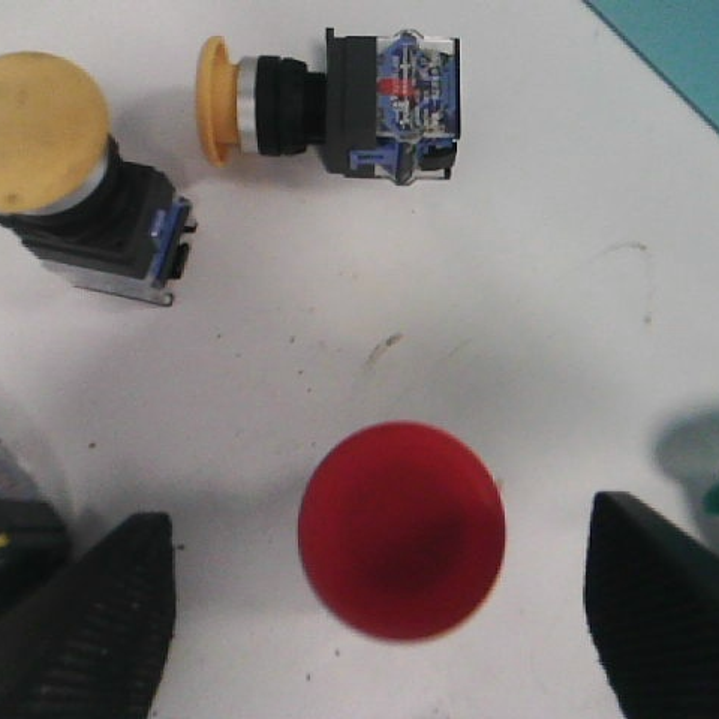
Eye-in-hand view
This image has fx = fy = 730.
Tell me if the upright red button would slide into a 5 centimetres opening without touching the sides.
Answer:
yes
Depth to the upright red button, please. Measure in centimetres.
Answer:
The camera is 13.4 centimetres from the upright red button.
